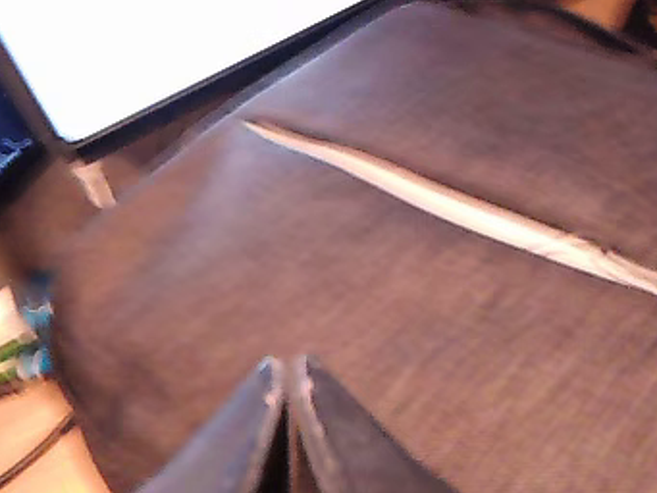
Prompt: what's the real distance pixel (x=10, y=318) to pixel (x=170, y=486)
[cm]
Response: roughly 44.7 centimeters

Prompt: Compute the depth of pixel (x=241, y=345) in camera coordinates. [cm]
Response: roughly 28.9 centimeters

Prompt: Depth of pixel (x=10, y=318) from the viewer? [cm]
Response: roughly 50.5 centimeters

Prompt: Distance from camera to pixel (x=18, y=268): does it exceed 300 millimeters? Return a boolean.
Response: true

